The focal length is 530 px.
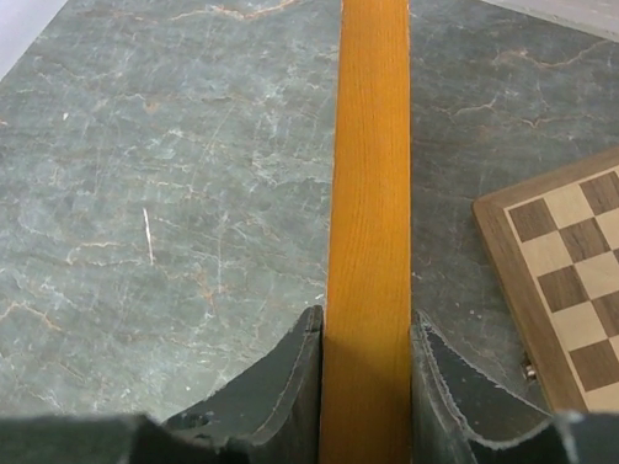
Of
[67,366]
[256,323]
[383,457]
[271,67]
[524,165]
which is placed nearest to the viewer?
[383,457]

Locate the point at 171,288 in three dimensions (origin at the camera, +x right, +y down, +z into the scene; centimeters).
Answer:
(-13.4, 5.7, 54.3)

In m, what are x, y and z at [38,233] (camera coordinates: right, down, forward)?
(-0.303, 0.003, 0.640)

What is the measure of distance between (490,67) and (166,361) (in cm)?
42.0

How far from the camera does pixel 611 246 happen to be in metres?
0.38

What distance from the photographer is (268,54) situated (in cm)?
61.8

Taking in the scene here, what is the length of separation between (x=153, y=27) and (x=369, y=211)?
66.2 centimetres

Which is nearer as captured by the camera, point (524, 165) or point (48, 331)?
point (524, 165)

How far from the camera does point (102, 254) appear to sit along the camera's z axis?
1.948 feet

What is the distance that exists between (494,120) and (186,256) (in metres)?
0.33

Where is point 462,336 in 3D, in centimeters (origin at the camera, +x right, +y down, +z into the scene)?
(12.6, 8.6, 42.1)

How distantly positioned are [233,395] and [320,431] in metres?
0.03

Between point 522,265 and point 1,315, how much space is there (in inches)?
21.46

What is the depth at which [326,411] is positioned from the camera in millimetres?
118

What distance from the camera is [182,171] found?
0.60m

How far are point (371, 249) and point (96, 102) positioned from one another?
64.4cm

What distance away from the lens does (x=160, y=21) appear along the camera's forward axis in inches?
27.83

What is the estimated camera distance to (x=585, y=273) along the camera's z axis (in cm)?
38.0

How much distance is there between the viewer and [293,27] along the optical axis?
0.62 metres

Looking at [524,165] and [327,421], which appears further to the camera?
[524,165]

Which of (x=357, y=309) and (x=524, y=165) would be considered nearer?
(x=357, y=309)

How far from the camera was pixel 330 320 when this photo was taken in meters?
0.12

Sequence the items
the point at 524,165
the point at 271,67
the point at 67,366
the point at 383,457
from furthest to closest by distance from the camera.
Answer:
the point at 271,67
the point at 67,366
the point at 524,165
the point at 383,457
